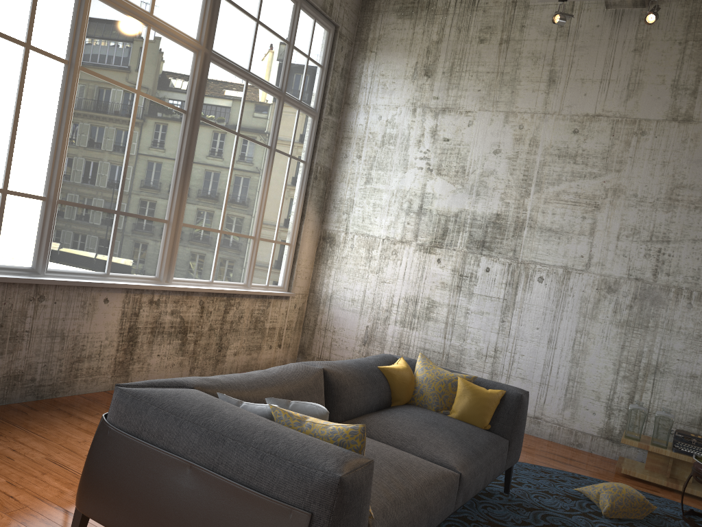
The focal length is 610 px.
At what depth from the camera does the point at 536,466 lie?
5.51 meters

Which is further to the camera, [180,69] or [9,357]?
[180,69]

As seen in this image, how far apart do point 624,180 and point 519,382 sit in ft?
7.93

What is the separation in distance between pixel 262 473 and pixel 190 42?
14.9 ft

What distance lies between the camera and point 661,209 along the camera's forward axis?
6.17m

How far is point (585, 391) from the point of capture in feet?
21.1

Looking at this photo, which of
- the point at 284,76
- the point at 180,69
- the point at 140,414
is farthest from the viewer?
the point at 284,76

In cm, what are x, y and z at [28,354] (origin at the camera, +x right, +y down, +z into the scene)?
(-247, 55, 465)

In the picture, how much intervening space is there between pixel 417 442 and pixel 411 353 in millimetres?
3744

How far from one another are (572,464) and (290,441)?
14.3 ft

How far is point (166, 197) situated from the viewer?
568cm

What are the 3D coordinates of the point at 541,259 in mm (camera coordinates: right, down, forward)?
(2104, -265, 6695)

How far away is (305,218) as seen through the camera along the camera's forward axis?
7677mm

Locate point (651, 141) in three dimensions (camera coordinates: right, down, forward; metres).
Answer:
(3.09, -1.45, 6.24)

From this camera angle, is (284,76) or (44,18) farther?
(284,76)

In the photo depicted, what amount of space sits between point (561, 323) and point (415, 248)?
6.23ft

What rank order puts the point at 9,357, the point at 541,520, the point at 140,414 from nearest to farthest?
the point at 140,414
the point at 541,520
the point at 9,357

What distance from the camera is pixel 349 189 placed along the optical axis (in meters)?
7.85

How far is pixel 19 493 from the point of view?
3.24 meters

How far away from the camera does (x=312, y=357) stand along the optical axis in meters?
7.99

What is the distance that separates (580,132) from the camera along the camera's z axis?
21.6 ft

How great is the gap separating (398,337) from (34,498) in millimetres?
4810

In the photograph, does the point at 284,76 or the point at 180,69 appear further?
the point at 284,76
